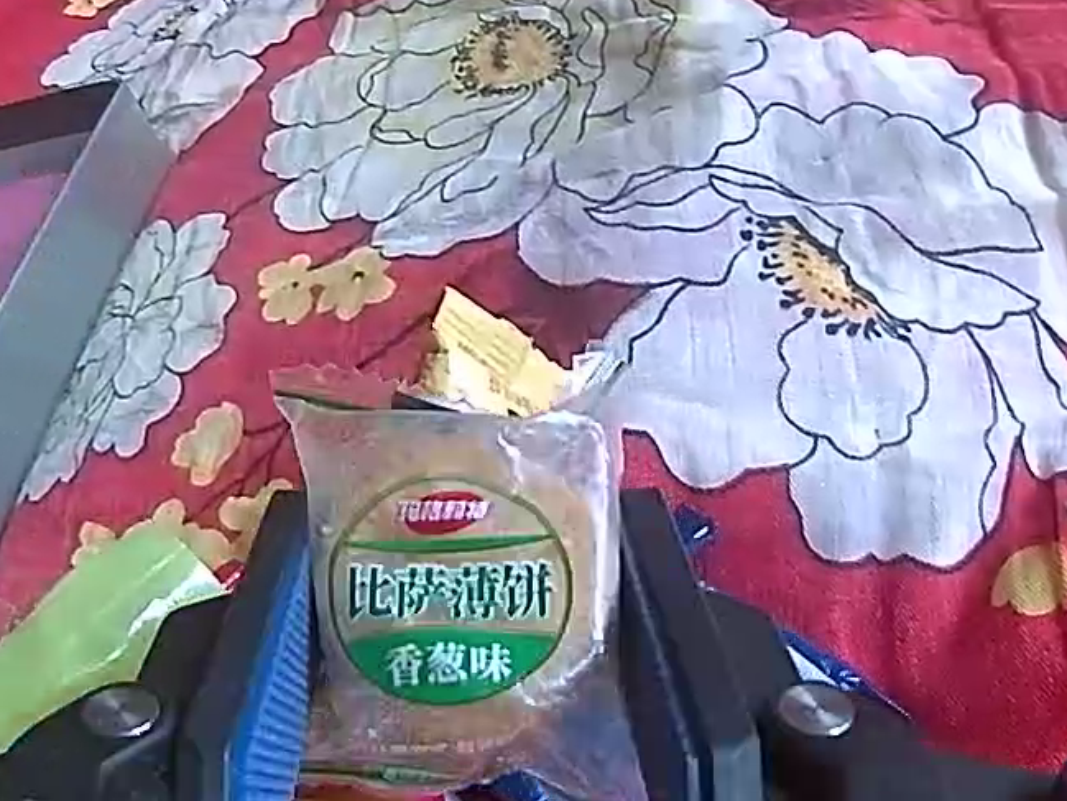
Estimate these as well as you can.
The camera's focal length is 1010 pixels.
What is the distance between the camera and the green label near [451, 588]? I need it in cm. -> 10.1
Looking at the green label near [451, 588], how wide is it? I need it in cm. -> 2.6
